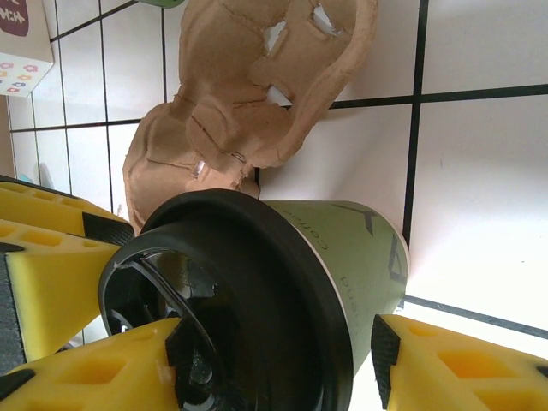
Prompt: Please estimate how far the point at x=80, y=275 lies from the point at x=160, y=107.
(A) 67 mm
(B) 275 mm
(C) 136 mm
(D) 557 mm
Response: C

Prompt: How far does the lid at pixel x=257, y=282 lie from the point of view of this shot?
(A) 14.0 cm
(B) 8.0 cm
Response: B

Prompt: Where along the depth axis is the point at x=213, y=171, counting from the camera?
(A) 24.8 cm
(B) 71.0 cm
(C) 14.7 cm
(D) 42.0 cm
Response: A

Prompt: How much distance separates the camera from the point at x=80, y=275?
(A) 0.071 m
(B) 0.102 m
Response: B

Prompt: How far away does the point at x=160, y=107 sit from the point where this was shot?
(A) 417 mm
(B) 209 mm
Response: B

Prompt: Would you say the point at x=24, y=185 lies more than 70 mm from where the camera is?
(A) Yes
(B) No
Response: A

